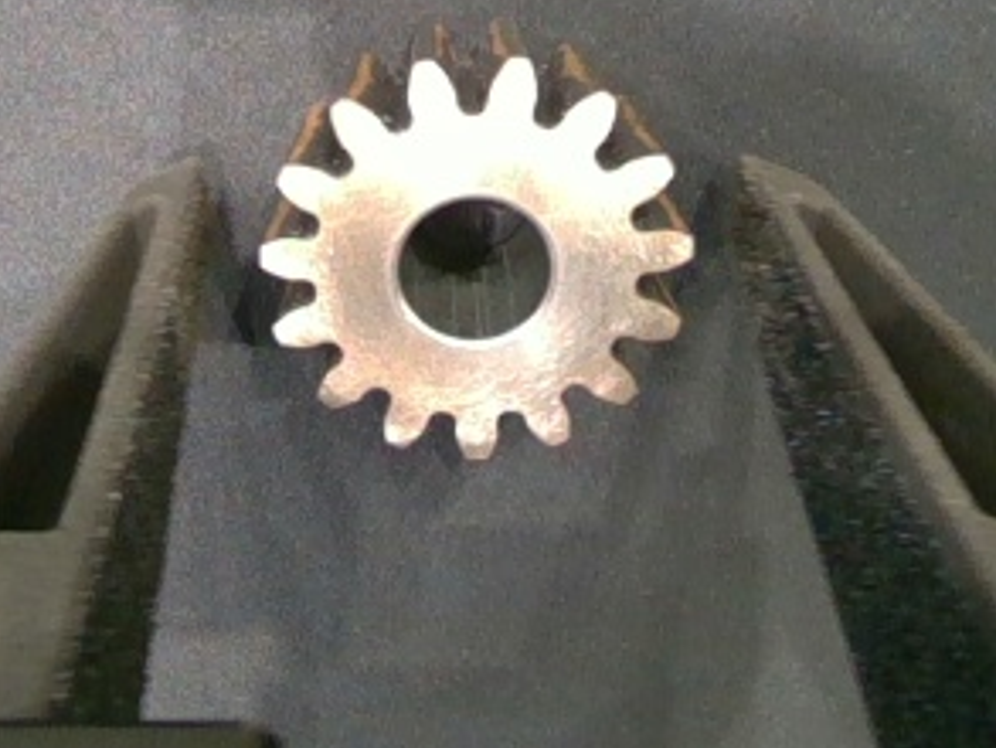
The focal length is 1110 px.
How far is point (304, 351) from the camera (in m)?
0.139
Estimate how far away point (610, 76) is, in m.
0.125
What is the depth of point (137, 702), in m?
0.082
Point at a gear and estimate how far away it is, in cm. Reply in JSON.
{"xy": [460, 158], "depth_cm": 10.4}
